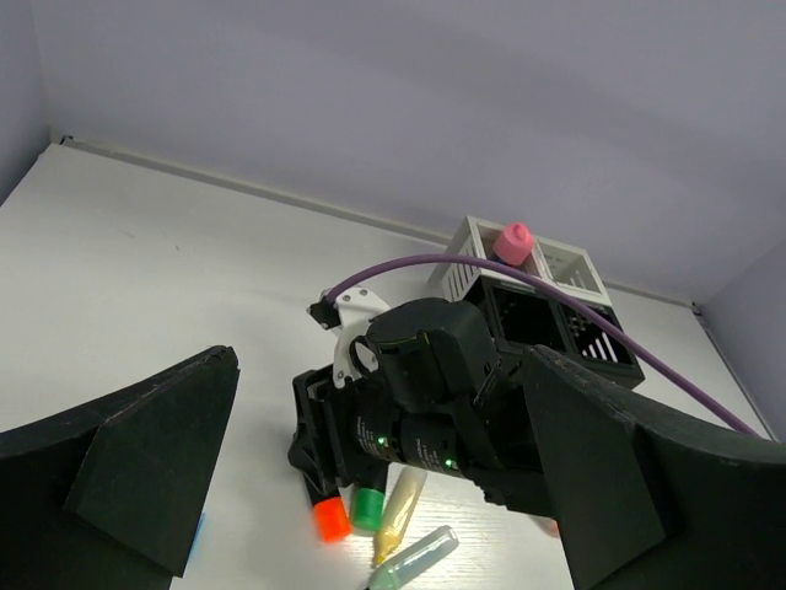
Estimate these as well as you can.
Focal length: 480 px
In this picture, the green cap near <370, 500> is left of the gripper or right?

left

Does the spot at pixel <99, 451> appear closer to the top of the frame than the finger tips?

no

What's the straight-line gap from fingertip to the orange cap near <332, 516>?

~32.2 cm

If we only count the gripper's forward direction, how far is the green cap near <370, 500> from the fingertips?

~5.3 cm

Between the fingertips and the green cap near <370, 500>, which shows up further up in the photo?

the fingertips

